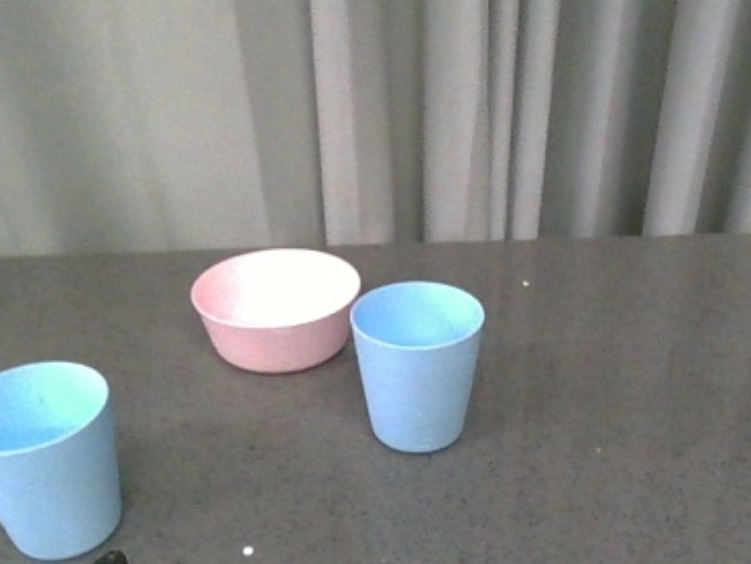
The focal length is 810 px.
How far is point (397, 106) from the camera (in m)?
0.695
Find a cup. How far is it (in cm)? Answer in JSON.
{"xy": [13, 455], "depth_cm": 36.9}
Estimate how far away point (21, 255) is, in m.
0.736
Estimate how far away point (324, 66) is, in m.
0.653
